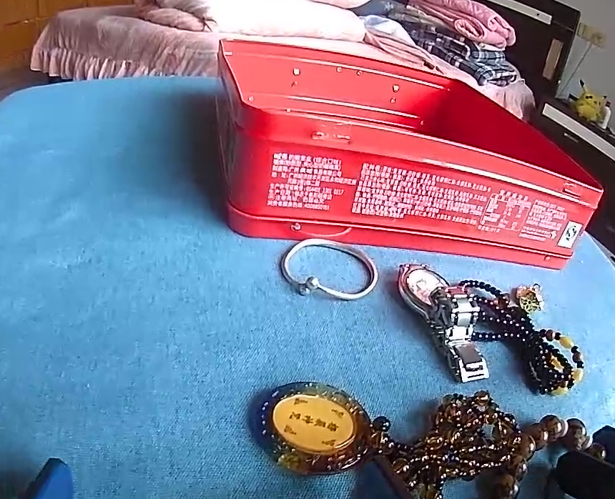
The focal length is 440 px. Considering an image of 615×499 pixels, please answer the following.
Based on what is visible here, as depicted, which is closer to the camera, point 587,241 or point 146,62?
point 587,241

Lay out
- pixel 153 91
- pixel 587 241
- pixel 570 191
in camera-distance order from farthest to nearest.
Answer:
pixel 153 91 → pixel 587 241 → pixel 570 191

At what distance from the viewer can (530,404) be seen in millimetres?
174

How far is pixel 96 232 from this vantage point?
208mm

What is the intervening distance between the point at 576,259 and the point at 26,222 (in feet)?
1.27

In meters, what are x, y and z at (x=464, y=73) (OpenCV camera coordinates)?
(0.665, -0.742, 1.634)

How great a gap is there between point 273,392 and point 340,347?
0.134 ft

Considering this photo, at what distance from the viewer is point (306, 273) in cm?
21.2

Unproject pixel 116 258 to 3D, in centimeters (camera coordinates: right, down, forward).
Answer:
(-8.9, 0.2, 19.4)

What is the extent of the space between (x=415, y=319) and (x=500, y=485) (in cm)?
8.7

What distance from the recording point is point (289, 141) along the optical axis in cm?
19.8

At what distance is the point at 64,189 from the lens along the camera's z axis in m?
0.24

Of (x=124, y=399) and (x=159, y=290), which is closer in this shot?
(x=124, y=399)

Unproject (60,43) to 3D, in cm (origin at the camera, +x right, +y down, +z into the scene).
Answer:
(-105.8, -103.7, 166.2)

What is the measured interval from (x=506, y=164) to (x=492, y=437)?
0.15m

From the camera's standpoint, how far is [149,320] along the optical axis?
166 mm

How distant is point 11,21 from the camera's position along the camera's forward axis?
2332 millimetres

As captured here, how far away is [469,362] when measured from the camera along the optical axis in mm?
175

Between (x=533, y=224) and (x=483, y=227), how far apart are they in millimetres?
40

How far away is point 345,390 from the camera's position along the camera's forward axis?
0.520 ft

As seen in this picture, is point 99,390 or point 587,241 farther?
point 587,241

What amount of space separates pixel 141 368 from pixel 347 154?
0.13 metres

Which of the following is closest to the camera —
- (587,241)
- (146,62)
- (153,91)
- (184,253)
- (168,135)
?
(184,253)
